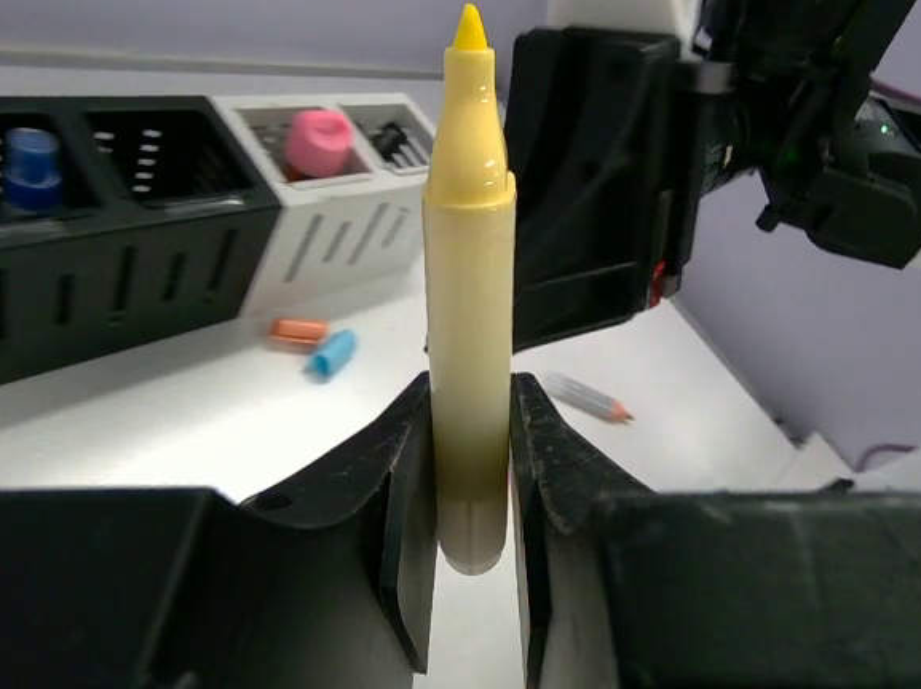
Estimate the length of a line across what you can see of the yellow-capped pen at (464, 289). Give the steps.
True size ≈ 1.4 cm
Opposite edges: (426, 289), (511, 289)
Apparent size = 511 - 426 = 85 px
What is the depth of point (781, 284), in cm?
80.4
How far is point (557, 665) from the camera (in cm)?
2.9
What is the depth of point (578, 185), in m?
0.204
